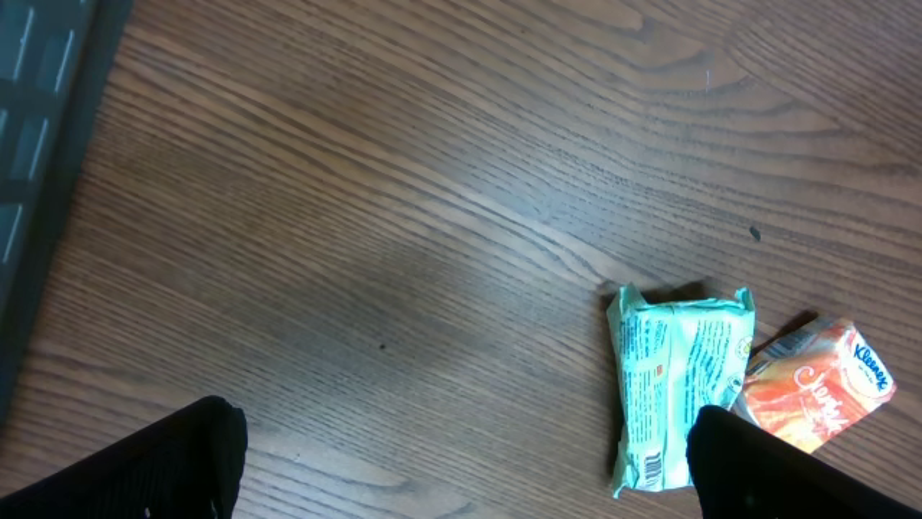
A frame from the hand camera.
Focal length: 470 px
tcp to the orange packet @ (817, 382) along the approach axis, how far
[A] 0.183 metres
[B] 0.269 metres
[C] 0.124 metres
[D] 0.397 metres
[C] 0.124 metres
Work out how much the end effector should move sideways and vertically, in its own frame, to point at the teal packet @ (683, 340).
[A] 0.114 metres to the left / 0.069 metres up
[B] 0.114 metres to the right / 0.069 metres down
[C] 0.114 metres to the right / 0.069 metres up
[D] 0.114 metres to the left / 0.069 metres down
[B] 0.114 metres to the right / 0.069 metres down
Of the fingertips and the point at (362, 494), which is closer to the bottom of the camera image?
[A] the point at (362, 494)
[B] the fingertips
[A] the point at (362, 494)
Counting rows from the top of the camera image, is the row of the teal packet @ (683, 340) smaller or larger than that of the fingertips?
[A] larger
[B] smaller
[B] smaller
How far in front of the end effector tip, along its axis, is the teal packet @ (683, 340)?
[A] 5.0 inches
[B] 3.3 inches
[A] 5.0 inches
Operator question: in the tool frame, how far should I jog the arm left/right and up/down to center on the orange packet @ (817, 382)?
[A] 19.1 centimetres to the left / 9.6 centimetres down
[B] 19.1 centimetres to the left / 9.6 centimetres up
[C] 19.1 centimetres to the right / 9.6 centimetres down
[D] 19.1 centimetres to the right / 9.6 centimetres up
[C] 19.1 centimetres to the right / 9.6 centimetres down
